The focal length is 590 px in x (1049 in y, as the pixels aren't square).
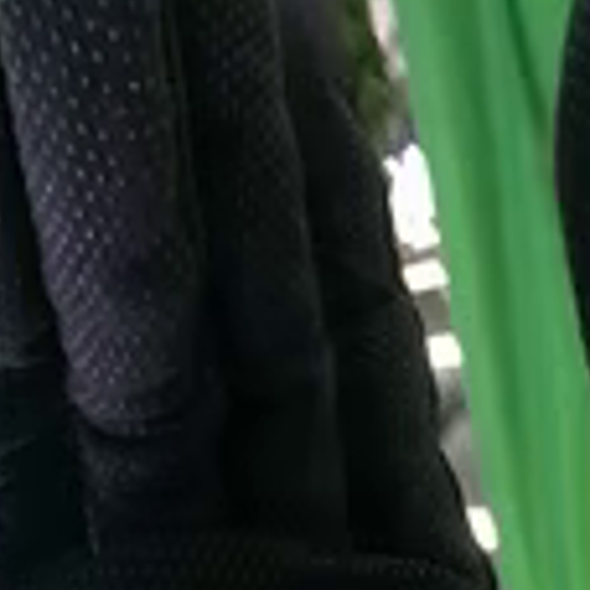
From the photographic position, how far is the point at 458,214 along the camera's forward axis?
4.921 feet

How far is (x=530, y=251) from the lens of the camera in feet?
4.750

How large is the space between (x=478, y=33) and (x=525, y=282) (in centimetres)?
35.5

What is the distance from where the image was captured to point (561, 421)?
4.836ft

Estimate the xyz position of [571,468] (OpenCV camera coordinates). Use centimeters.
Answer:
(65.0, 22.9, 147.9)

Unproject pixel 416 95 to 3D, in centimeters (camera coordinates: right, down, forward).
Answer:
(30.5, -28.7, 151.9)

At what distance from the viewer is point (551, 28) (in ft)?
4.412

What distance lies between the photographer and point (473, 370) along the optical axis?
1556 millimetres

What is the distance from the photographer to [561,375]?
1.449 meters

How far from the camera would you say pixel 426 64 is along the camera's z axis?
1.483m

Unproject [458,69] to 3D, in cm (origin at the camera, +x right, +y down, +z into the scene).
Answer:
(39.2, -31.0, 146.1)

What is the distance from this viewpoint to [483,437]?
5.194 feet

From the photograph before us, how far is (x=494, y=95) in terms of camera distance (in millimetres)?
1458
